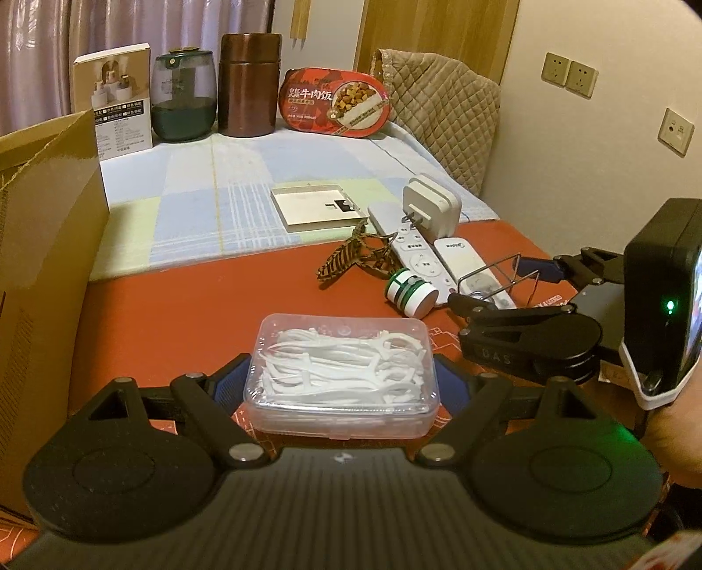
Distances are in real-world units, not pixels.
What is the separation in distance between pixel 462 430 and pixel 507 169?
3.298 ft

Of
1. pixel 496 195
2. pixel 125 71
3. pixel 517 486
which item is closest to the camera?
pixel 517 486

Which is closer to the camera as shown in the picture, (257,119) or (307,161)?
(307,161)

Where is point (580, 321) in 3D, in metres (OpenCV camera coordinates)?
(0.130, 0.023, 0.144)

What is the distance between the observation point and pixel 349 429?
0.412 feet

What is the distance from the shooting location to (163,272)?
0.252 meters

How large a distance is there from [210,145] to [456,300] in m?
0.458

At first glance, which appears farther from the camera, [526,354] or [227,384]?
[526,354]

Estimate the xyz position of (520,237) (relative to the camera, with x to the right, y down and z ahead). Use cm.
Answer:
(23.8, -5.5, 39.3)

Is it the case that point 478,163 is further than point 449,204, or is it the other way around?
point 478,163

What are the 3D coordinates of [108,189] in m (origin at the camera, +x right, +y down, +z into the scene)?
(-0.315, -0.120, 0.345)

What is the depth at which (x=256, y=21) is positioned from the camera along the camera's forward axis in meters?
1.024

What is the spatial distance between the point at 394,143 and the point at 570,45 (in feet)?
2.058

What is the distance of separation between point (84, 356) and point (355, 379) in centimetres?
19.6

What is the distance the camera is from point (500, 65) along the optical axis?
74.4cm

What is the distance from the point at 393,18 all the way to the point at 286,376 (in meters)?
0.766

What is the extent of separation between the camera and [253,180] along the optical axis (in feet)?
1.304

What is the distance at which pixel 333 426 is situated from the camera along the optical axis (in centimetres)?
12.5

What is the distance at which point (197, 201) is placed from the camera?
1.126 feet

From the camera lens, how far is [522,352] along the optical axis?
5.77 inches

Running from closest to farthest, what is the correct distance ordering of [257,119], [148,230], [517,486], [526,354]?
1. [517,486]
2. [526,354]
3. [148,230]
4. [257,119]

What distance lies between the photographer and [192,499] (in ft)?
0.143

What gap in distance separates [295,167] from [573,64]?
798 millimetres
